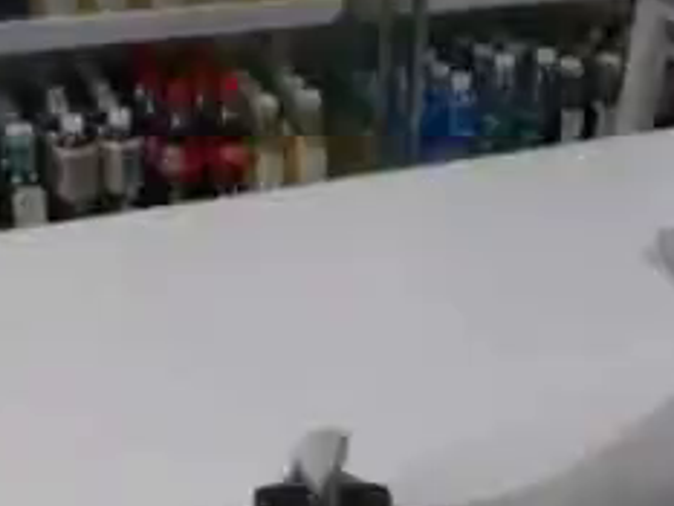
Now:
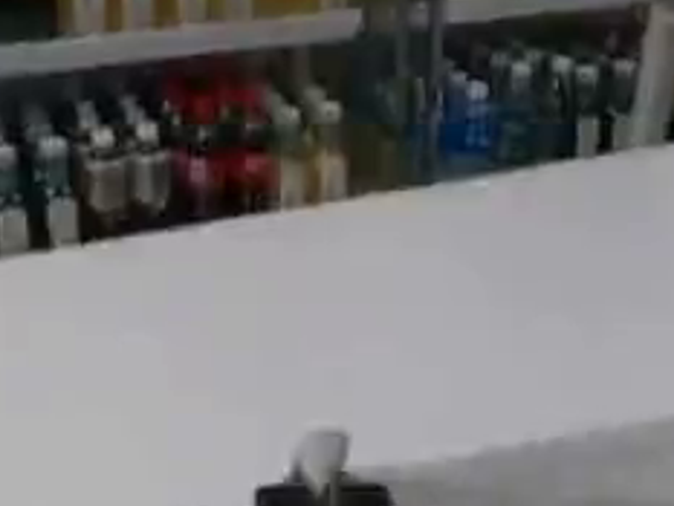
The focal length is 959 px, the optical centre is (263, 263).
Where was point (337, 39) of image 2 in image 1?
[318, 25]
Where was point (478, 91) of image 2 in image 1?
[462, 81]
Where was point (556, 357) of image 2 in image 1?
[575, 350]
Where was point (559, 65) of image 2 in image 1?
[543, 56]
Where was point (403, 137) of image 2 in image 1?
[385, 127]
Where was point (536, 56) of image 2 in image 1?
[520, 47]
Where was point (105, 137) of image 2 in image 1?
[75, 123]
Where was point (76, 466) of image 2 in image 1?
[39, 472]
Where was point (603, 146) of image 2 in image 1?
[587, 135]
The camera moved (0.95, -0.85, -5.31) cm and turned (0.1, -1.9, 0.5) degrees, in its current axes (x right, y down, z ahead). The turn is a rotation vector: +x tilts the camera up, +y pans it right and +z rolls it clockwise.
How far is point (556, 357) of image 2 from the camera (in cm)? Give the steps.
Match in image 1: (575, 350)
Lens distortion: small
With the camera's turn undone = (575, 350) rotated by (-0.1, 1.9, -0.5) degrees = (611, 350)
Parallax in x = 611 - 556 = 55 px
Pixels from centre = 611 - 263 = 348 px
Depth = (focal length * move right - pixels from centre * move ahead) / parallax = (959 * 0.95 - 348 * (-5.31)) / 55 = (911.05 - (-1847.88)) / 55 = 2758.93 / 55 = 50.2 cm
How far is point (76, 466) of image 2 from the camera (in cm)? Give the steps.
Match in image 1: (39, 472)
Lens distortion: small
With the camera's turn undone = (39, 472) rotated by (-0.1, 1.9, -0.5) degrees = (74, 474)
Parallax in y = 474 - 466 = 8 px, too small to triangulate
Depth: about 43.6 cm
